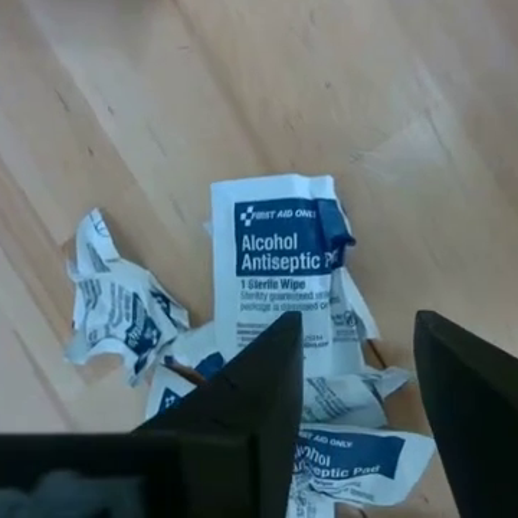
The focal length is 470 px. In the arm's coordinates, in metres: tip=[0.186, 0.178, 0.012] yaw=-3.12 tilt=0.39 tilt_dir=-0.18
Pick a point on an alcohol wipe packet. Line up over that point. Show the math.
Alcohol wipe packet: at (360, 465)
Going straight down, the gripper lands at: (393, 301)
Offset right in the picture ≈ -0.004 m
Offset up in the picture ≈ -0.046 m
Picture right, in the arm's axes = (cos(yaw), sin(yaw)) = (cos(-3.12), sin(-3.12)) = (-1.000, -0.022)
Picture up, in the arm's axes = (-sin(yaw), cos(yaw)) = (0.022, -1.000)
Move = offset right × picture right + offset up × picture up = -0.004 × (-1.000, -0.022) + (-0.046) × (0.022, -1.000) = (0.003, 0.046) m
New position = tip + move = (0.186, 0.178) + (0.003, 0.046) = (0.189, 0.224) m
Length of the move = √(0.003² + 0.046²) = 0.046 m
Lined up to begin with (within 0.02 m)? 0.046 ≥ 0.02, so no
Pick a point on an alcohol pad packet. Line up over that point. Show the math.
Alcohol pad packet: at (130, 317)
Going straight down, the gripper lands at: (393, 301)
Offset right in the picture ≈ -0.084 m
Offset up in the picture ≈ -0.014 m
Picture right, in the arm's axes = (cos(yaw), sin(yaw)) = (cos(-3.12), sin(-3.12)) = (-1.000, -0.022)
Picture up, in the arm's axes = (-sin(yaw), cos(yaw)) = (0.022, -1.000)
Move = offset right × picture right + offset up × picture up = -0.084 × (-1.000, -0.022) + (-0.014) × (0.022, -1.000) = (0.084, 0.016) m
New position = tip + move = (0.186, 0.178) + (0.084, 0.016) = (0.270, 0.194) m
Length of the move = √(0.084² + 0.016²) = 0.086 m
Lined up to begin with (within 0.02 m)? 0.086 ≥ 0.02, so no
